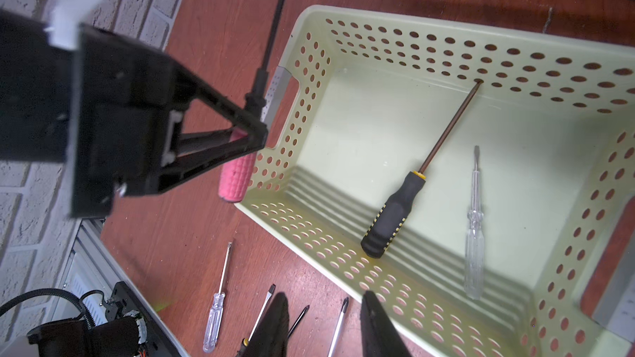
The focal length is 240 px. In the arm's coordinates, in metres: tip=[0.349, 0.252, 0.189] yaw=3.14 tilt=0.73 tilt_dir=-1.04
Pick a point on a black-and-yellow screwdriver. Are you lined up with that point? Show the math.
Black-and-yellow screwdriver: at (387, 219)
Where the gripper would land if it went straight down: (397, 248)
Error right in the image ≈ -0.005 m
Error up in the image ≈ 0.028 m
Image right, in the arm's axes = (cos(yaw), sin(yaw)) = (cos(3.14), sin(3.14)) = (-1.000, 0.002)
Image up, in the arm's axes = (-sin(yaw), cos(yaw)) = (-0.002, -1.000)
Move = error right × image right + error up × image up = -0.005 × (-1.000, 0.002) + 0.028 × (-0.002, -1.000) = (0.005, -0.028) m
Goal = tip + move = (0.349, 0.252) + (0.005, -0.028) = (0.354, 0.224) m
Distance to move = √(0.005² + (-0.028)²) = 0.028 m
Lined up (within 0.02 m)? 0.028 ≥ 0.02, so no
